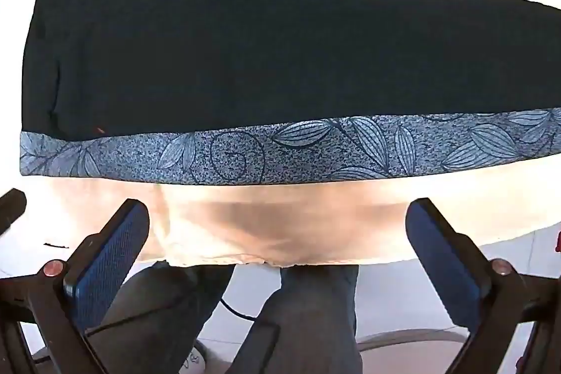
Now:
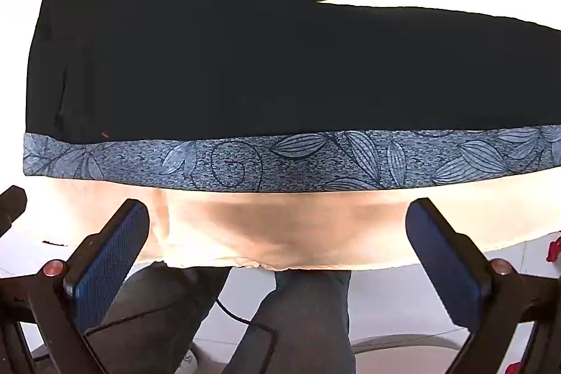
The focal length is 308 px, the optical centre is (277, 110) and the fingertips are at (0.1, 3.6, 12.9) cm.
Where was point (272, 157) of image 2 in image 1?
[274, 147]
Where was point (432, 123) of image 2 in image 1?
[440, 107]
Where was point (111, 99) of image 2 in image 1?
[106, 94]
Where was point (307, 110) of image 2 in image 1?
[307, 99]
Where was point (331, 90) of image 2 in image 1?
[334, 75]
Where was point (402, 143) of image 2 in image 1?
[410, 128]
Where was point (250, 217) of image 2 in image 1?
[253, 211]
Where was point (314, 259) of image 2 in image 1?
[320, 254]
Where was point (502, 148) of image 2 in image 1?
[514, 131]
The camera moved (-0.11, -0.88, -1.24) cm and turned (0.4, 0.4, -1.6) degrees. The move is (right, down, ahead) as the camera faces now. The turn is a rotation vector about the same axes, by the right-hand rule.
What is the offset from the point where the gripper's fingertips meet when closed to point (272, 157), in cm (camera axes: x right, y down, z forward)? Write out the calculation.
Same point in image 1: (274, 147)
Lens distortion: small
With the camera's turn undone = (274, 147) rotated by (-0.4, -0.4, 1.6) degrees = (271, 149)
Shift in y = 149 − 157 = -8 px, too small to triangulate
Depth ≈ 27.7 cm
Right of the camera = (x − centre x) × depth ÷ focal length = (272 − 277) × 27.7 ÷ 308 = -0.4 cm
Down from the camera = (y − centre y) × depth ÷ focal length = (157 − 110) × 27.7 ÷ 308 = 4.2 cm
From the fingertips = (right, down, depth) − fingertips = (-0.4, 4.2, 27.7) − (0.1, 3.6, 12.9) = (-0.5, 0.6, 14.8) cm
Is that point where the fingertips would close? no
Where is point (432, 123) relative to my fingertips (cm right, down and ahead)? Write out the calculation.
Same point in image 1: (440, 107)
Lens distortion: too large to triangulate
Depth ≈ 25.5 cm
Right of the camera ≈ 14.2 cm
Down from the camera ≈ 1.2 cm
From the fingertips = (right, down, depth) − fingertips = (14.2, 1.2, 25.5) − (0.1, 3.6, 12.9) = (14.1, -2.4, 12.6) cm
Is that point where the fingertips would close? no
